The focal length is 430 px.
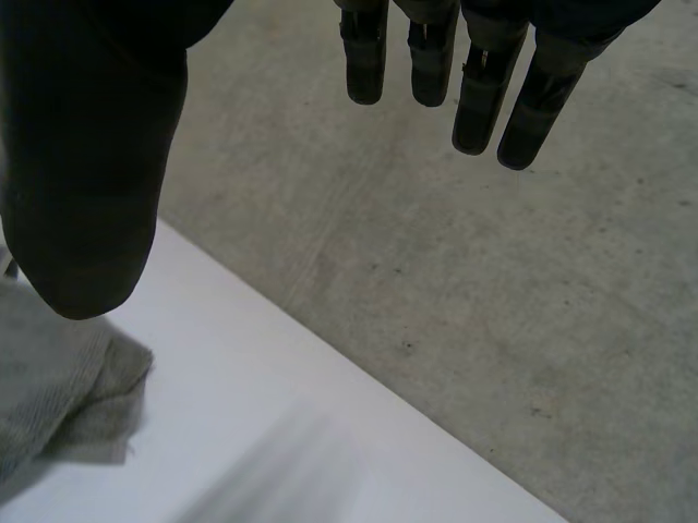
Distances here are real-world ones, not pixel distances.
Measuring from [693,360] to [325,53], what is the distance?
0.68m

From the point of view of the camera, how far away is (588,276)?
581mm

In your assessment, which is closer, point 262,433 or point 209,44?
point 262,433

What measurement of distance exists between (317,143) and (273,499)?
0.51 meters

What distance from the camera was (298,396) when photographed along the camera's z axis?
556 millimetres

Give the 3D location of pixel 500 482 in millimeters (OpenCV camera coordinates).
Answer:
(219, 318, 603)

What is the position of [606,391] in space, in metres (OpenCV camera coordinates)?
(0.358, 0.183, 0.583)

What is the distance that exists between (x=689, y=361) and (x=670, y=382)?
3.7 cm

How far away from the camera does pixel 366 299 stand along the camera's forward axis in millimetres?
689

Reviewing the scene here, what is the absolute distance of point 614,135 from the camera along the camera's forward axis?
55.8 centimetres

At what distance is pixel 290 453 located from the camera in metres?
0.47

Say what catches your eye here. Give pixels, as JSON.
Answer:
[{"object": "towel", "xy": [65, 404]}]

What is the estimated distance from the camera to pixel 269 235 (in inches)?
29.14

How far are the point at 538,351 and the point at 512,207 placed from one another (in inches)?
8.20

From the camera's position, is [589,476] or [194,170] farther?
[194,170]

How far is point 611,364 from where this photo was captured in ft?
1.90

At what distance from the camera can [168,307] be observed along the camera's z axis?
0.58m
